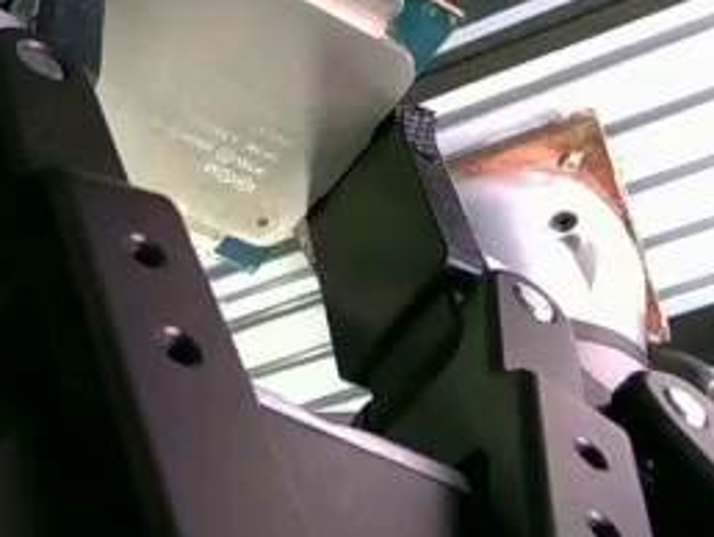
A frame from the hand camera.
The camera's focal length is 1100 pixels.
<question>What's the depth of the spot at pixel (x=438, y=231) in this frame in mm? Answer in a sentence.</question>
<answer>Seen from the camera, the spot at pixel (x=438, y=231) lies at a depth of 136 millimeters.</answer>
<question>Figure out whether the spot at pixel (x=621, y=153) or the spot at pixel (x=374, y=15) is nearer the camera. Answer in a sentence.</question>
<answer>Of the spot at pixel (x=374, y=15) and the spot at pixel (x=621, y=153), the camera is closer to the spot at pixel (x=374, y=15).</answer>
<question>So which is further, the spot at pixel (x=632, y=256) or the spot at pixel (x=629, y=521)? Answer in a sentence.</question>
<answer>Of the spot at pixel (x=632, y=256) and the spot at pixel (x=629, y=521), the more distant from the viewpoint is the spot at pixel (x=632, y=256).</answer>
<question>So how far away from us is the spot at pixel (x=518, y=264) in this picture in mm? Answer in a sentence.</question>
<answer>Relative to the camera, the spot at pixel (x=518, y=264) sits at a depth of 526 millimeters.</answer>
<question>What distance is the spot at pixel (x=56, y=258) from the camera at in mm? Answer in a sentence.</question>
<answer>Seen from the camera, the spot at pixel (x=56, y=258) lies at a depth of 82 millimeters.</answer>
